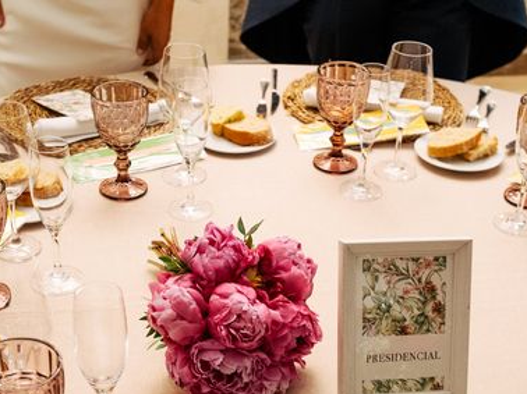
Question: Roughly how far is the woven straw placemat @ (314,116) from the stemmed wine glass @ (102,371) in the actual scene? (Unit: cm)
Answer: about 91 centimetres

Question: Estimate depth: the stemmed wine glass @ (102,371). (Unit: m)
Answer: about 1.52 metres

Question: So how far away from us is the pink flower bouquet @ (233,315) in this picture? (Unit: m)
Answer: about 1.53 metres

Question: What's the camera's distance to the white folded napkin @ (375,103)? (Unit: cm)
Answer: about 224 centimetres

